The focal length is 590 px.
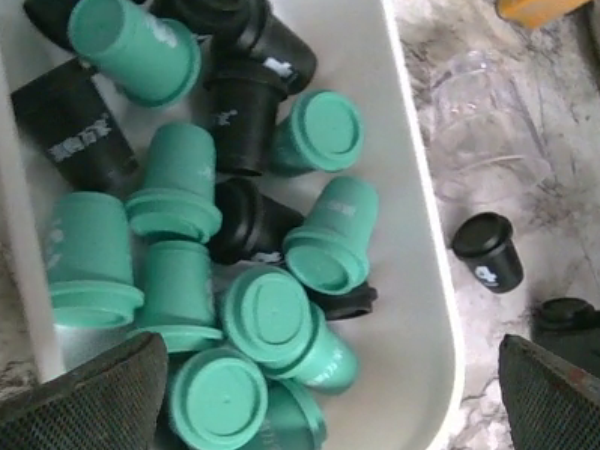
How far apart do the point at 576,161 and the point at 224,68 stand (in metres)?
0.316

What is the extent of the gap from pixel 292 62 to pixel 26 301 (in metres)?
0.162

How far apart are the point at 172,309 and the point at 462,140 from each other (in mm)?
233

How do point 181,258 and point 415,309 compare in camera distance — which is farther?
point 415,309

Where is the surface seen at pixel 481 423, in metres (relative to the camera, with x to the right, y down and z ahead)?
(0.108, 0.118, 0.335)

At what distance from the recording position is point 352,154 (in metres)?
0.259

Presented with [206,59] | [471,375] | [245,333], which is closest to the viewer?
[245,333]

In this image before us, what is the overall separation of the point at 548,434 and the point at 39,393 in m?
0.095

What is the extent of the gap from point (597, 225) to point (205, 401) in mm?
370

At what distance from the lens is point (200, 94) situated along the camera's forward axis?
10.68 inches

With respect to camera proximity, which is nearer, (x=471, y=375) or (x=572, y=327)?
(x=471, y=375)

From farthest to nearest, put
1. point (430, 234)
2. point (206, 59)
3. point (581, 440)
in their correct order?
point (206, 59) → point (430, 234) → point (581, 440)

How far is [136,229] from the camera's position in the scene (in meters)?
0.232

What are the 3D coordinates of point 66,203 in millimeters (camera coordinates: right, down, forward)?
(-81, -7, 211)

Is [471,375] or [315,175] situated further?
[471,375]

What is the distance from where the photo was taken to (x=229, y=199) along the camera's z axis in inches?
9.50

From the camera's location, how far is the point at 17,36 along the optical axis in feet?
0.764

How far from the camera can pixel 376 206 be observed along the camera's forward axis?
257 mm

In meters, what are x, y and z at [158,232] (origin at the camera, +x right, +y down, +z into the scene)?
(-0.054, 0.003, 0.232)

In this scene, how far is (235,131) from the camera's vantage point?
24.9 centimetres

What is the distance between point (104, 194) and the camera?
21.4cm

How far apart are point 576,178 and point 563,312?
4.98 inches

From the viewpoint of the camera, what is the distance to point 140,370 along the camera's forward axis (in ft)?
0.431
